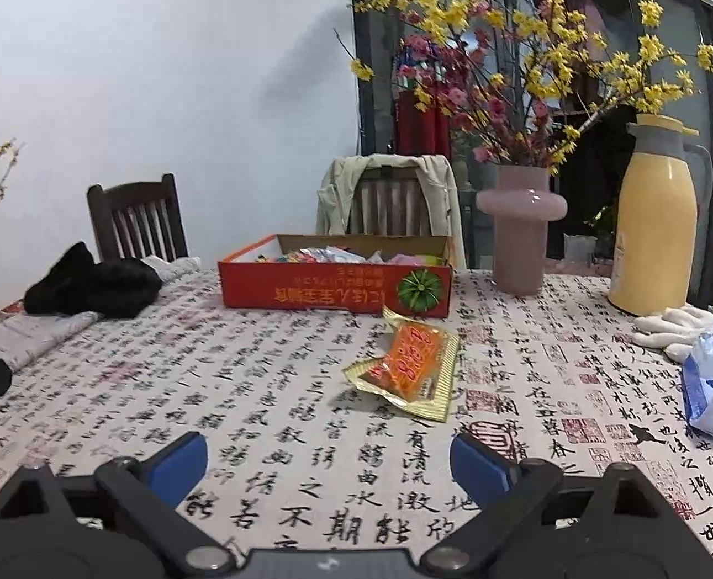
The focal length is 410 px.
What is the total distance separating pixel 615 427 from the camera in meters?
0.275

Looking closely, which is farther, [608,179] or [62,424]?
[608,179]

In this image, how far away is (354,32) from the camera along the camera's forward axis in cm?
179.8

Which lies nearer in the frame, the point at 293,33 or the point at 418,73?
the point at 418,73

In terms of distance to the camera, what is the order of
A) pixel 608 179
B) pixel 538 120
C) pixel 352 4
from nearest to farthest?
pixel 538 120 → pixel 352 4 → pixel 608 179

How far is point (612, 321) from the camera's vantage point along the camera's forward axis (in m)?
0.495

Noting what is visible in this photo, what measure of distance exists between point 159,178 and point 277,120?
2.674 ft

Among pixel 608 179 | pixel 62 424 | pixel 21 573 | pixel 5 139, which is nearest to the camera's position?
pixel 21 573

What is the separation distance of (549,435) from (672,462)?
110 mm

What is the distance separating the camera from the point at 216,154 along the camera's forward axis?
5.345 feet

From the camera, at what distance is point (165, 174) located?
1251 mm

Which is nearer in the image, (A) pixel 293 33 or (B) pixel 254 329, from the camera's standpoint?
(B) pixel 254 329

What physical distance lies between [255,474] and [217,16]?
1.976 meters

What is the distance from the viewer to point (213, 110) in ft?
5.156

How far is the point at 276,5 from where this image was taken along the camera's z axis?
170.9cm

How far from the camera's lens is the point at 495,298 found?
1.897 feet

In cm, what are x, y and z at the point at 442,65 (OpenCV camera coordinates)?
(13.4, -34.5, 55.2)

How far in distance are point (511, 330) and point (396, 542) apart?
33.4cm

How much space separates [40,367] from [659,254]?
84.8cm

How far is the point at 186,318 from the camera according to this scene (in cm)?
54.1

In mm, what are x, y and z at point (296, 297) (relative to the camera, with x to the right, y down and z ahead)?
(-79, 10, 546)

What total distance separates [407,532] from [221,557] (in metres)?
0.184

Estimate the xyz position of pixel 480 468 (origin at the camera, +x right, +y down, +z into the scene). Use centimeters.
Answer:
(3.6, 5.0, 10.6)
